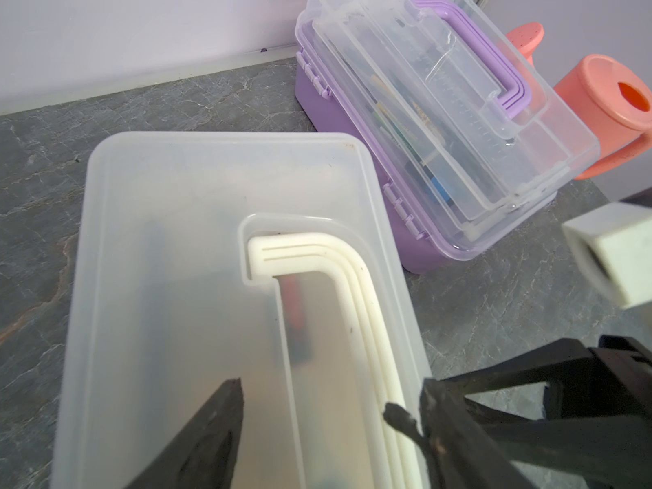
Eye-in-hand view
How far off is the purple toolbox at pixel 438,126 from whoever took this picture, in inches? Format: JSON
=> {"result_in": 8.0}
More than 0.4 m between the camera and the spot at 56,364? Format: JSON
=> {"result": false}
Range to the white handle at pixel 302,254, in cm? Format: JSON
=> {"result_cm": 12.5}
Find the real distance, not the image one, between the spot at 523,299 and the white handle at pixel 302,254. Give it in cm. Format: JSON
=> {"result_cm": 29.4}
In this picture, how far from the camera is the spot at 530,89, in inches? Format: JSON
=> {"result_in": 8.9}
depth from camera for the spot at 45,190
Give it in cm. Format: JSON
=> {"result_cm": 23.0}
